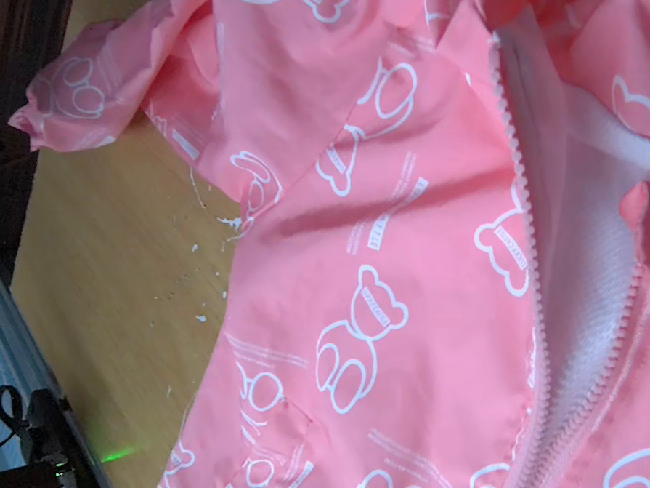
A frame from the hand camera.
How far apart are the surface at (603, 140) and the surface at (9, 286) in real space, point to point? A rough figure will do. 26 in
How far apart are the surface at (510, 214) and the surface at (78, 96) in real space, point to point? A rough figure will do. 13 in
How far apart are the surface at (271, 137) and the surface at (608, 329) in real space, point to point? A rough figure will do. 7 in
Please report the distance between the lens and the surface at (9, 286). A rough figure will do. 26 in
